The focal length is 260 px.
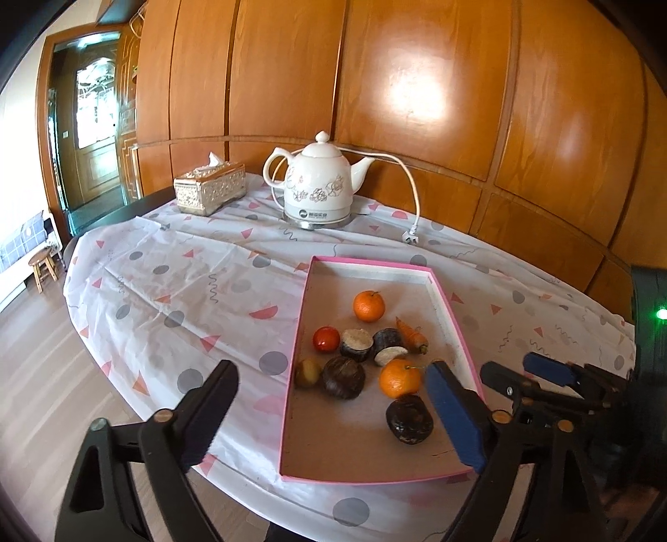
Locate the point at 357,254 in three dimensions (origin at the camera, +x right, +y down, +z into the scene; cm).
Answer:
(4.4, -6.1, 42.9)

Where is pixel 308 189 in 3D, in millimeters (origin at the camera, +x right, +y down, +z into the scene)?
(-44, -195, 471)

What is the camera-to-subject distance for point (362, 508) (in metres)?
0.155

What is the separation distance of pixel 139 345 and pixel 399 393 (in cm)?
30.5

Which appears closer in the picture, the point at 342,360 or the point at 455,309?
the point at 342,360

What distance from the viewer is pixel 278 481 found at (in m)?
0.174

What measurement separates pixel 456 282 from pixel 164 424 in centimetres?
45.3

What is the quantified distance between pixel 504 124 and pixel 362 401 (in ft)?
1.902

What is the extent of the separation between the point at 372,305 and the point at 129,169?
2630 millimetres

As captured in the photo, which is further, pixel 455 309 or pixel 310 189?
pixel 310 189

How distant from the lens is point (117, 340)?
25.4 centimetres

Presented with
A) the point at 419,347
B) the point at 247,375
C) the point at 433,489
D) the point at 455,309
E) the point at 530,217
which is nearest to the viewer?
the point at 433,489

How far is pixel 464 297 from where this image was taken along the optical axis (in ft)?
1.277

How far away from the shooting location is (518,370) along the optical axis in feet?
0.911

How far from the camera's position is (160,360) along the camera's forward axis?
240 mm

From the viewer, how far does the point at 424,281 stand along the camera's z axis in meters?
0.390

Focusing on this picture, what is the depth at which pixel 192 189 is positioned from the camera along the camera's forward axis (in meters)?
0.508
